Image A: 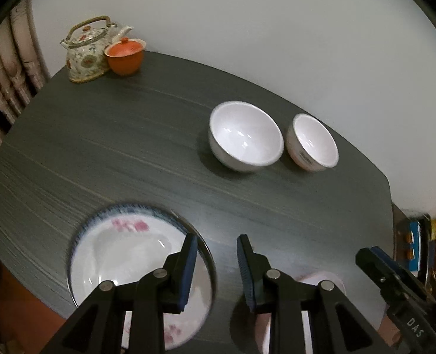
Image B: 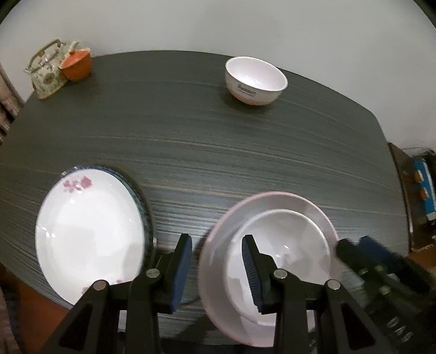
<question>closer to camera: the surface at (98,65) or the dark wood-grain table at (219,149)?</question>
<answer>The dark wood-grain table at (219,149)</answer>
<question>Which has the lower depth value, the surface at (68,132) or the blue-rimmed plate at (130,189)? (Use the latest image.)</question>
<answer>The blue-rimmed plate at (130,189)</answer>
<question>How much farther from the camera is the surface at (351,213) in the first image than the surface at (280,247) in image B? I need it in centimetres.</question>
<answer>15.8 cm</answer>
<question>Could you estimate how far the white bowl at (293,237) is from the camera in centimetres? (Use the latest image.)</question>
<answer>15.4 cm</answer>
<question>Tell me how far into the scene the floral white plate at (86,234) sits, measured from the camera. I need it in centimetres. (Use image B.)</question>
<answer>17.1 cm</answer>
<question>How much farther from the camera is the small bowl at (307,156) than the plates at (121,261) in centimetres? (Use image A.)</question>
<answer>8.4 cm</answer>
